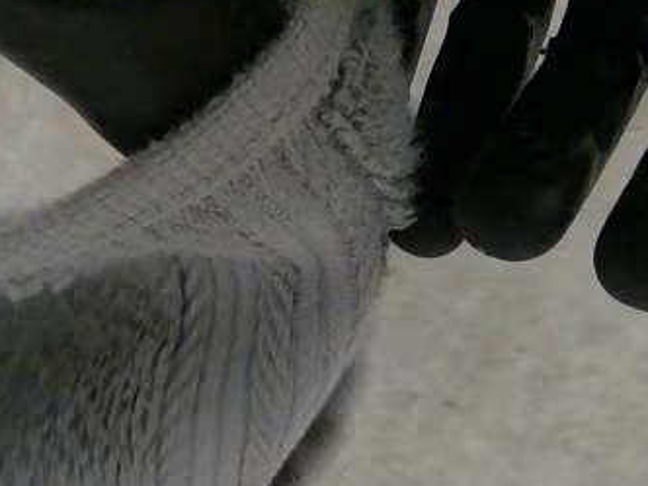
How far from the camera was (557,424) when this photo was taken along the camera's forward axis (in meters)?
0.625

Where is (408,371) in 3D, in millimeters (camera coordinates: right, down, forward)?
(77, 117, 688)

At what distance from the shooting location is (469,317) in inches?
26.22

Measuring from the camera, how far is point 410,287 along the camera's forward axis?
2.269 feet

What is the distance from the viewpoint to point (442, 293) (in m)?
0.678

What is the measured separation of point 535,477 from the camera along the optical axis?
0.631 m

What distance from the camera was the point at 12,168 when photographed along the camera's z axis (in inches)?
35.97

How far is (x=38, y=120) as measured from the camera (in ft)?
2.949

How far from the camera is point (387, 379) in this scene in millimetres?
698

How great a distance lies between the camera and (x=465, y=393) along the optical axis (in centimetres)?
66.4
